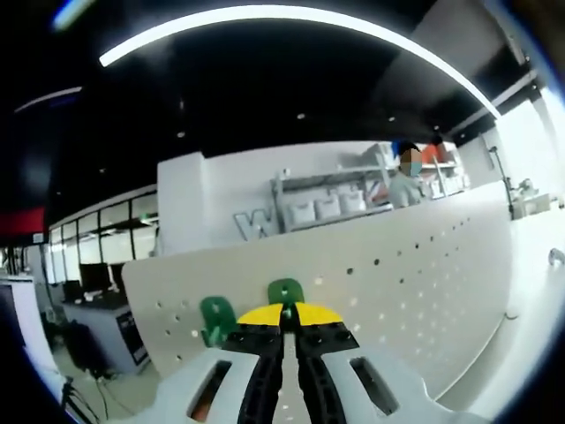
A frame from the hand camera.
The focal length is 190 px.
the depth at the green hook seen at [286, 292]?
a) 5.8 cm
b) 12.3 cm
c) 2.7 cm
b
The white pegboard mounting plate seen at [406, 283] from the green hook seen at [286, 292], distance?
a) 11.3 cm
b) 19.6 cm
a
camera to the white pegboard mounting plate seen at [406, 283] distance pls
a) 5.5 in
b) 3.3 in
a
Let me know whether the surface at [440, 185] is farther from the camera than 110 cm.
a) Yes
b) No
a
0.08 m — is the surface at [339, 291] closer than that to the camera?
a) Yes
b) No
b
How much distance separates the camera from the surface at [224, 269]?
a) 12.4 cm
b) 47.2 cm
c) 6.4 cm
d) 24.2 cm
a
